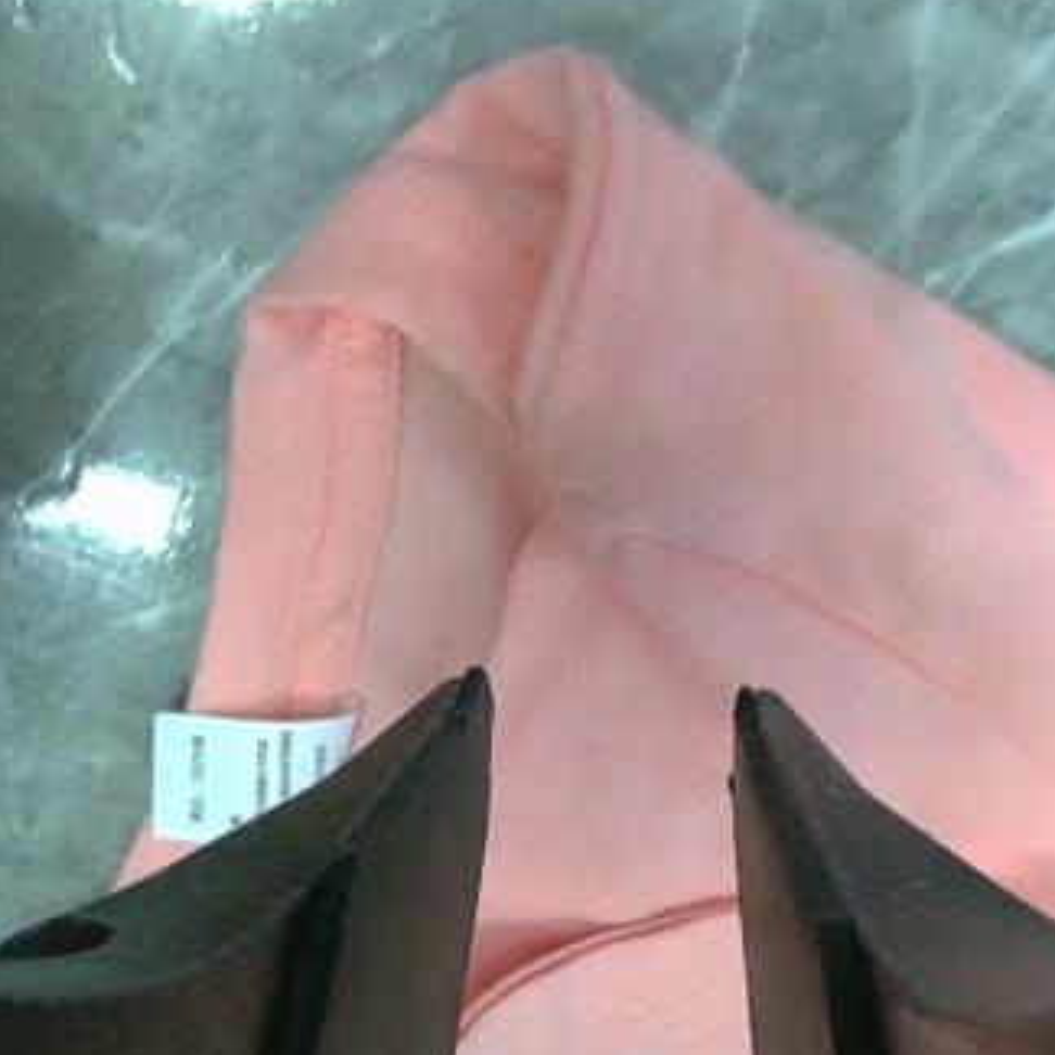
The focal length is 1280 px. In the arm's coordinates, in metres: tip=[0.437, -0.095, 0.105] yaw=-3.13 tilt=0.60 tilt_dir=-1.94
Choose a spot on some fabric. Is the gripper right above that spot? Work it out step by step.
Fabric: at (587, 431)
Going straight down, the gripper lands at: (510, 512)
Offset right in the picture ≈ 0.012 m
Offset up in the picture ≈ 0.017 m
Picture right, in the arm's axes = (cos(yaw), sin(yaw)) = (cos(-3.13), sin(-3.13)) = (-1.000, -0.012)
Picture up, in the arm's axes = (-sin(yaw), cos(yaw)) = (0.012, -1.000)
Move = offset right * picture right + offset up * picture up = 0.012 * (-1.000, -0.012) + 0.017 * (0.012, -1.000) = (-0.012, -0.017) m
Target = tip + move = (0.437, -0.095) + (-0.012, -0.017) = (0.425, -0.112) m
Length of the move = sqrt((-0.012)^2 + (-0.017)^2) = 0.021 m
Lined up (within 0.02 m)? 0.021 >= 0.02, so no
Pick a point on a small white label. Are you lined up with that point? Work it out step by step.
Small white label: at (219, 766)
Going straight down, the gripper lands at: (510, 512)
Offset right in the picture ≈ -0.054 m
Offset up in the picture ≈ -0.045 m
Picture right, in the arm's axes = (cos(yaw), sin(yaw)) = (cos(-3.13), sin(-3.13)) = (-1.000, -0.012)
Picture up, in the arm's axes = (-sin(yaw), cos(yaw)) = (0.012, -1.000)
Move = offset right * picture right + offset up * picture up = -0.054 * (-1.000, -0.012) + (-0.045) * (0.012, -1.000) = (0.053, 0.046) m
Target = tip + move = (0.437, -0.095) + (0.053, 0.046) = (0.490, -0.049) m
Length of the move = sqrt(0.053^2 + 0.046^2) = 0.070 m
Lined up (within 0.02 m)? 0.070 >= 0.02, so no
